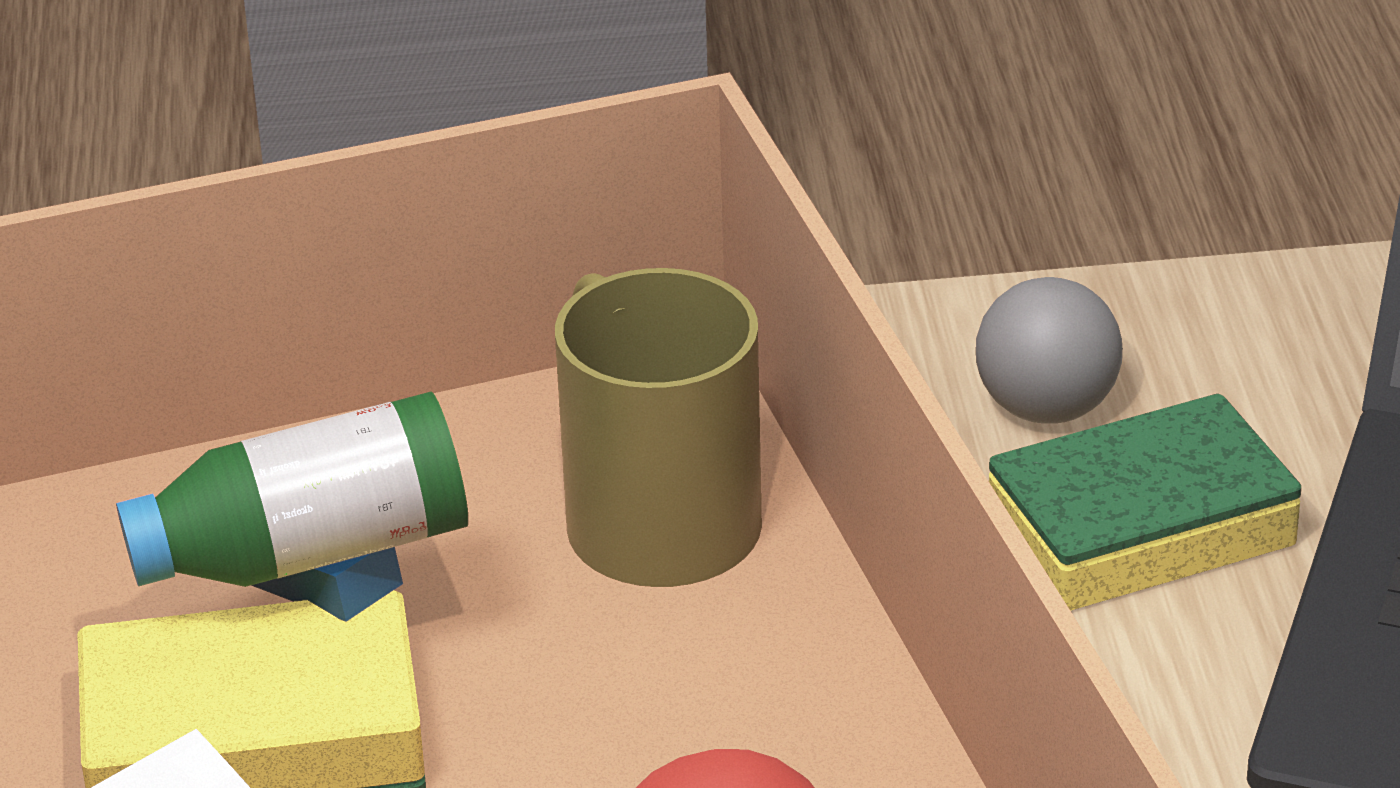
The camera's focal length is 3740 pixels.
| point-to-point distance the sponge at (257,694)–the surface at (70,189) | 5.0 ft |
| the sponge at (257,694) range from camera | 4.2 ft |
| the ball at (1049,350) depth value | 4.7 ft |
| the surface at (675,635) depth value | 4.5 ft |
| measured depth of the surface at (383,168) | 4.6 ft |
